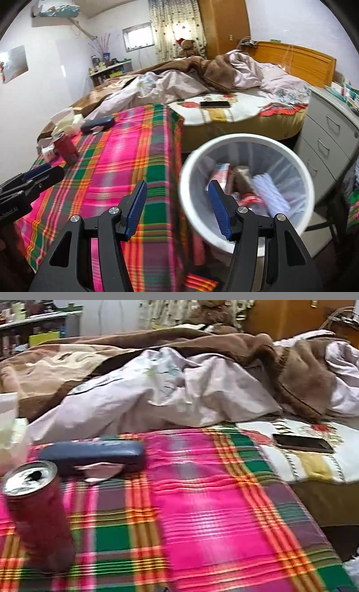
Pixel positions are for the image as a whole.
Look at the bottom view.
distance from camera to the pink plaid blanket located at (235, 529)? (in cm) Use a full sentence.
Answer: From the viewpoint of this photo, the pink plaid blanket located at (235, 529) is 28.3 centimetres away.
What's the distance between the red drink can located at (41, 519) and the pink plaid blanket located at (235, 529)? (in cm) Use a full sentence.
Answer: The distance separating the red drink can located at (41, 519) and the pink plaid blanket located at (235, 529) is roughly 18.0 centimetres.
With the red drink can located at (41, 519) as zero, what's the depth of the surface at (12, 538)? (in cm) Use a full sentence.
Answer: With the red drink can located at (41, 519) set to zero depth, the surface at (12, 538) sits at 5.9 centimetres.
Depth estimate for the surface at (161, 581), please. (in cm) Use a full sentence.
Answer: Looking through the camera, the surface at (161, 581) is about 22.8 centimetres away.
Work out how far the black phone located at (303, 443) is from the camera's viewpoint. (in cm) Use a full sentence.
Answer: Measured from the camera, the black phone located at (303, 443) is 72.5 centimetres away.
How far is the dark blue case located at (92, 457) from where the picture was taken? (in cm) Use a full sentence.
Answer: The scene depth at the dark blue case located at (92, 457) is 36.2 centimetres.
